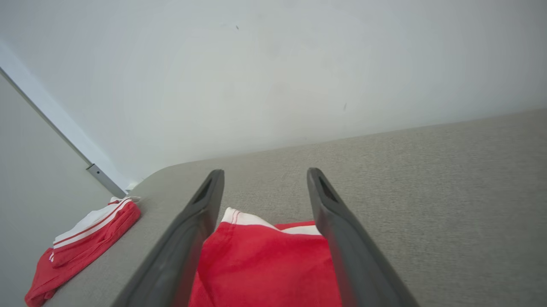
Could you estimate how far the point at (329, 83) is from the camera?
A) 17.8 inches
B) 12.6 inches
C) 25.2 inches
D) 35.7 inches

A)

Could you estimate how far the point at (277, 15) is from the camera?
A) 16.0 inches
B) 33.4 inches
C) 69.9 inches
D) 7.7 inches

A)

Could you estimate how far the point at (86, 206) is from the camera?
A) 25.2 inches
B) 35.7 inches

B)

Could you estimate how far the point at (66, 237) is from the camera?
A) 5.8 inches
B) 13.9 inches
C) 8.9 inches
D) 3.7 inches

B)

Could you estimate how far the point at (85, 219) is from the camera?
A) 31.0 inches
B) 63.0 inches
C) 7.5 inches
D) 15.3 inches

D)

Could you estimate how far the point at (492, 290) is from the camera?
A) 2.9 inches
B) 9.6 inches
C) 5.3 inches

C)

